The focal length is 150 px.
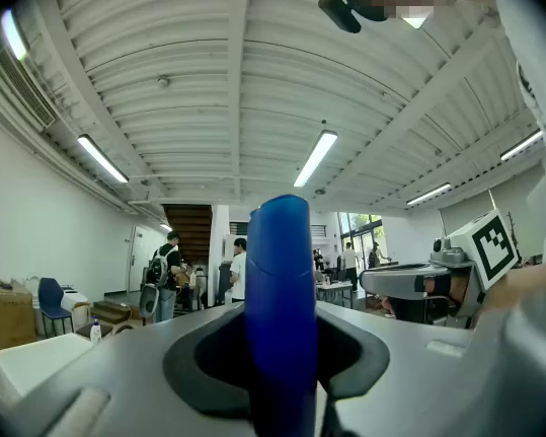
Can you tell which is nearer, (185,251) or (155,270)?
(155,270)

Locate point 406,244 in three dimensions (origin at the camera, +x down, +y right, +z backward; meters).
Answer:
(0.895, 4.743, -4.304)

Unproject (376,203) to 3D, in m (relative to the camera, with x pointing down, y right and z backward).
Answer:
(-0.475, 3.034, -3.967)

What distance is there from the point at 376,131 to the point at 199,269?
15.112ft

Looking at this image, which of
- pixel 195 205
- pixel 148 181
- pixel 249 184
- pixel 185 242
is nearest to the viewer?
pixel 148 181

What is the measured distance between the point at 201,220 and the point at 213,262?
1.40 m

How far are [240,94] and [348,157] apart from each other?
6.115ft

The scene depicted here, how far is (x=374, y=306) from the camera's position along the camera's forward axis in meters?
3.07

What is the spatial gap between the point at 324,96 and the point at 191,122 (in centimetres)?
157.6

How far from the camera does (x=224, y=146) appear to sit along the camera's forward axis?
2.09 metres

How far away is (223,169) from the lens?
2.63m

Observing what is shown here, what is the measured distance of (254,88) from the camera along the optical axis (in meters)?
1.29

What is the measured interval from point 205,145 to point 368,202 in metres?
4.24

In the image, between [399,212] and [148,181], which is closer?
[148,181]

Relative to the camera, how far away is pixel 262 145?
210.4 centimetres

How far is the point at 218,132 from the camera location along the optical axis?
1.83 m

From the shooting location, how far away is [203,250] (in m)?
4.55

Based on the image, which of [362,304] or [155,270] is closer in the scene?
[155,270]

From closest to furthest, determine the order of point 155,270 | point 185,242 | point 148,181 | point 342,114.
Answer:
1. point 342,114
2. point 155,270
3. point 148,181
4. point 185,242

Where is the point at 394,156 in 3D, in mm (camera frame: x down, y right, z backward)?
(-1094, 2079, -2114)

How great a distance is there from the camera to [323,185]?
3161 millimetres

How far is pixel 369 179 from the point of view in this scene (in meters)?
2.90

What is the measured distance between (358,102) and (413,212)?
4.96 m
